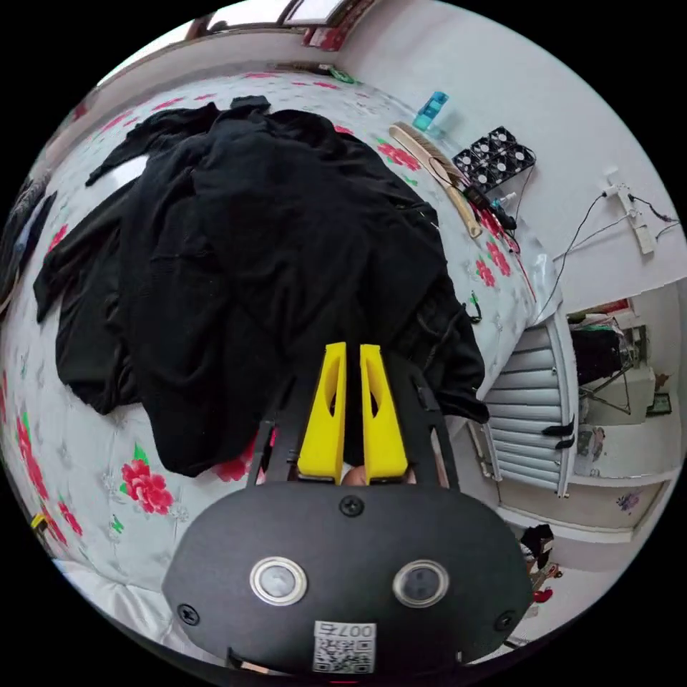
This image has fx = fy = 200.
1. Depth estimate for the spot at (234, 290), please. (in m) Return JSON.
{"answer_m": 0.185}
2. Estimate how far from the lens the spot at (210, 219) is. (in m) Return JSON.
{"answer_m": 0.169}
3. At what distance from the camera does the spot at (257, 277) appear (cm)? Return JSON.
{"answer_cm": 18.9}
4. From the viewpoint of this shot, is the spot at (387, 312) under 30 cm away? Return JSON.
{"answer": true}
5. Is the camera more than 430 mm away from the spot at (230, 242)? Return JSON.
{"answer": false}
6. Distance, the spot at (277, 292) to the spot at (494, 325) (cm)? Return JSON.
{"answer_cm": 43.2}
